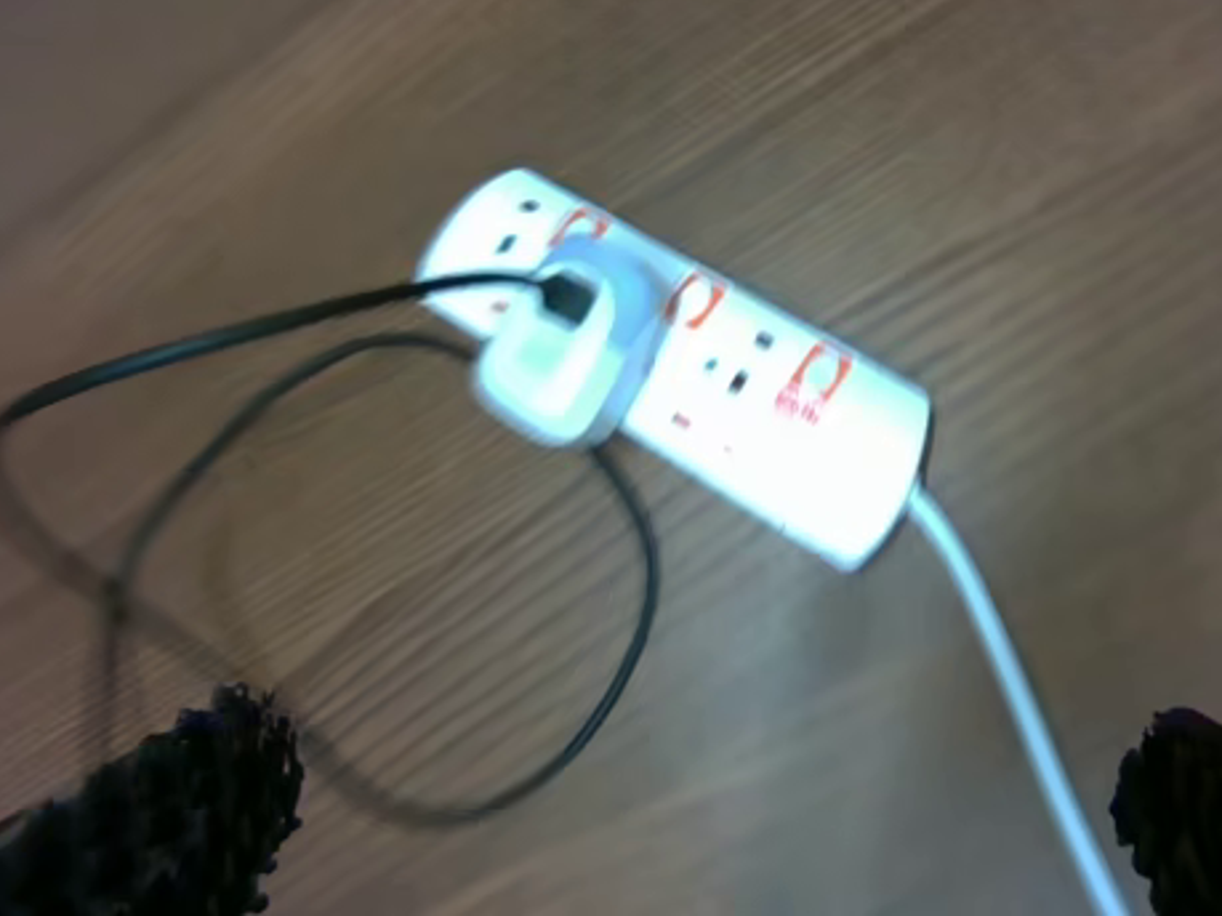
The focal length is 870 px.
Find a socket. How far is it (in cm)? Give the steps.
Position in the image: (773, 411)
Edges: (631, 435), (729, 279)
Size in pixels = √((729 - 631)² + (435 - 279)²) = 184 px
Actual size ≈ 6.7 cm
Depth = focal length × actual size / size in pixels = 870 × 6.7 / 184 = 31.7 cm
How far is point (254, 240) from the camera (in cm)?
39.0
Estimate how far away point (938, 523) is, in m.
0.305
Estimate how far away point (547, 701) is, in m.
0.339
